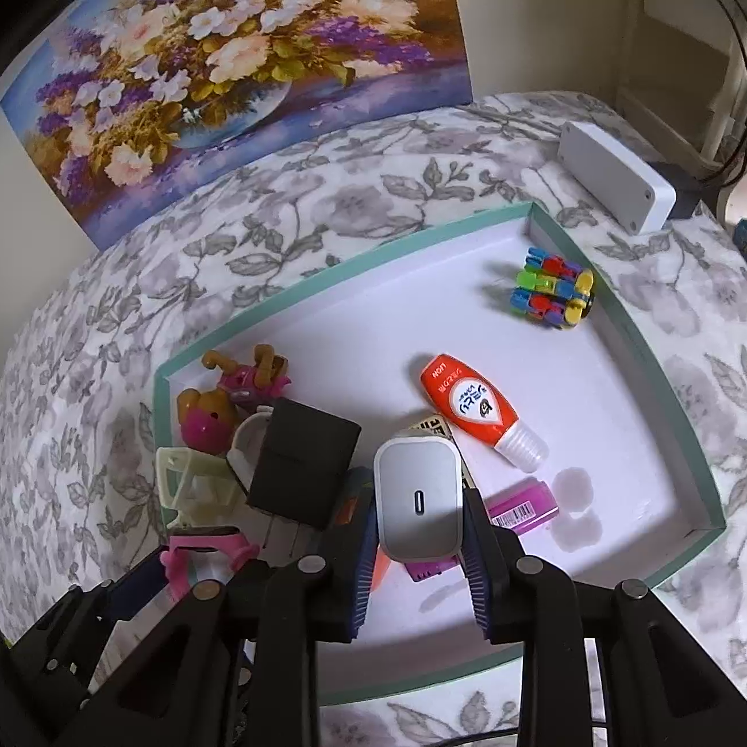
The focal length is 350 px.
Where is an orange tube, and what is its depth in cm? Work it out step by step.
Location: (458, 390)
Edge pixels: (426, 366), (542, 460)
Apparent span = sqrt((542 - 426)**2 + (460 - 366)**2) = 149 px
True span ~ 7.5 cm
Distance = focal length * true span / apparent span = 350 * 7.5 / 149 = 17.6 cm
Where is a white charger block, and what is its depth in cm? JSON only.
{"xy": [636, 195], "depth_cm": 18.4}
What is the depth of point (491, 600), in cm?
7.0
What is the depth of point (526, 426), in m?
0.165
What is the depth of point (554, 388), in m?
0.185
